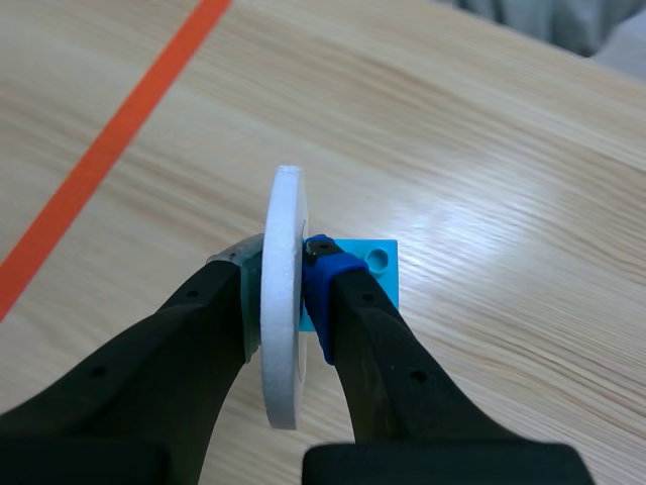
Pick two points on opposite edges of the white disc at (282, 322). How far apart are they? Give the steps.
Real size ≈ 7.0 cm
Opposite edges: (282, 427), (284, 166)
Apparent size = √((284 - 282)² + (427 - 166)²) = 261 px
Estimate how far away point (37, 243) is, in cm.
23.1
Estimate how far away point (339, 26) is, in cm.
29.5
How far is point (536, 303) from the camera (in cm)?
23.7
